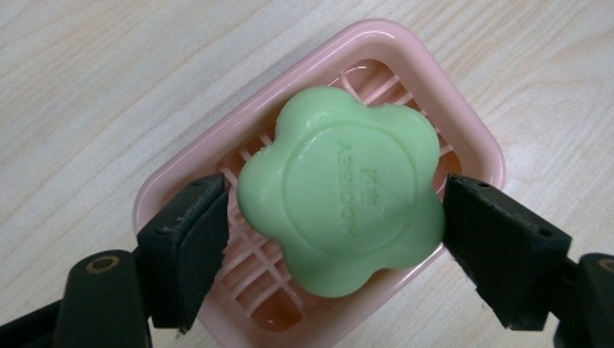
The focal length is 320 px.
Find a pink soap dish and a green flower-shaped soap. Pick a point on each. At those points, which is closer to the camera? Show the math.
Pink soap dish: at (410, 80), depth ≈ 12.0 cm
Green flower-shaped soap: at (338, 199), depth ≈ 7.5 cm
Comparison: 7.5 < 12.0
Closer: green flower-shaped soap
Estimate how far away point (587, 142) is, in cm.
15.3
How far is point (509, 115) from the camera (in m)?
0.151
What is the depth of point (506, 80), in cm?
15.1
